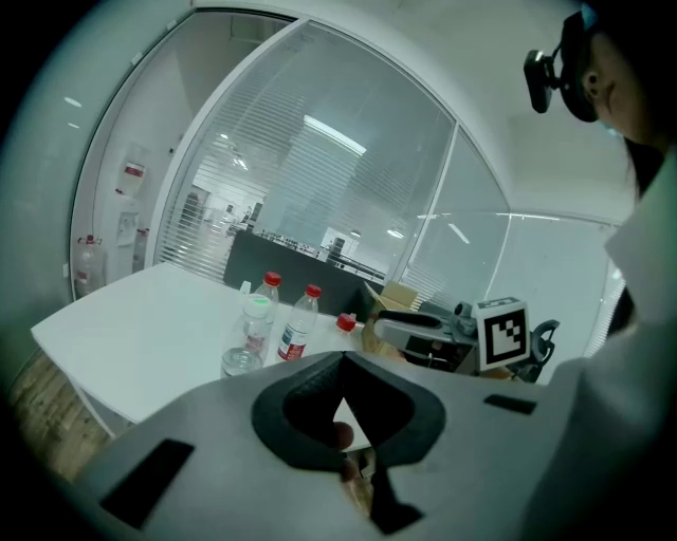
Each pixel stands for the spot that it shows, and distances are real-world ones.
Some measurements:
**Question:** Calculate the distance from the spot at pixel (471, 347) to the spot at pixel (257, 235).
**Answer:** Roughly 0.705 m

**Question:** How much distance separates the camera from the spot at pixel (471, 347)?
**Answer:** Roughly 0.139 m

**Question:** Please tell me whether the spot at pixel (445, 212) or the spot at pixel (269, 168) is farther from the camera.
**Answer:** The spot at pixel (445, 212)

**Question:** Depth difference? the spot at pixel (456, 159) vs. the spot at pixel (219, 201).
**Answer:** Roughly 0.314 m

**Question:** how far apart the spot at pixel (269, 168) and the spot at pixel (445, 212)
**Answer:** Roughly 1.075 m

